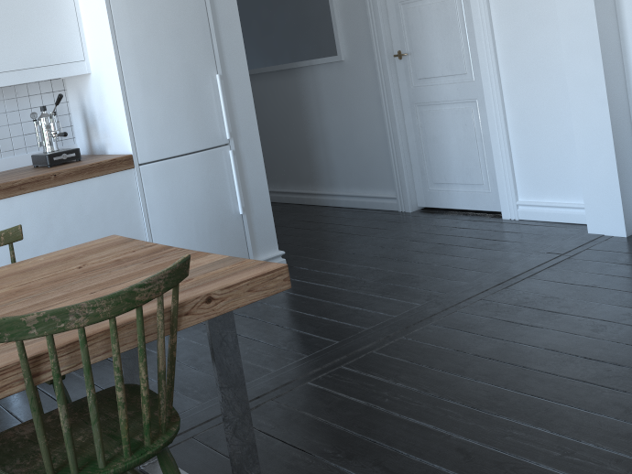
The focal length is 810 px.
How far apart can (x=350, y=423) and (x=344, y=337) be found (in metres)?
0.82

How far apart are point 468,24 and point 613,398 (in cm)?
303

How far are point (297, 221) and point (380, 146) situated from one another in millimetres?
854

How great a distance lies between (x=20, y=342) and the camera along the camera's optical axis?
1.61 m

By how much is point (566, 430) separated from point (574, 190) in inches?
99.5

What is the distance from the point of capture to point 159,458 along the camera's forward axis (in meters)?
1.95

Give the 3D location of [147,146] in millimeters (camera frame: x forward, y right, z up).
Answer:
(4129, -872, 464)

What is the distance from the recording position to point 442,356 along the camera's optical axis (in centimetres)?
325

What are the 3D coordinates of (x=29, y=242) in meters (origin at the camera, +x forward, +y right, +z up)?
(3.80, -1.36, -0.03)

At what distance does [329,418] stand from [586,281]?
5.24ft

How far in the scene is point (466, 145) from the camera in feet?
17.7

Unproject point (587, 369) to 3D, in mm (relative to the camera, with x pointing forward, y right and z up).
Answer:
(2954, 935, -447)

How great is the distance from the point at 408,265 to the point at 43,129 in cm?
211

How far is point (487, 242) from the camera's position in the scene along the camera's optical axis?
4.77m

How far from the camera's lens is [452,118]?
17.8 ft

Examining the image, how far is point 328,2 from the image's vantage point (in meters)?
5.92

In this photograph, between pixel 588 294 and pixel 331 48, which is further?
pixel 331 48

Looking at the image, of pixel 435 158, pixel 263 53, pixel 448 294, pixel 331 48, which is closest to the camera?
pixel 448 294

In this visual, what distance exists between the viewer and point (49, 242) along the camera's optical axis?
12.7ft

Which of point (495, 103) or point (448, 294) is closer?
point (448, 294)

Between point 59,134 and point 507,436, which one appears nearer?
point 507,436

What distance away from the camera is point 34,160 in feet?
13.8

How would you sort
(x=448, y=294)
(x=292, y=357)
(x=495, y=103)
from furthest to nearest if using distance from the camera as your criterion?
(x=495, y=103)
(x=448, y=294)
(x=292, y=357)
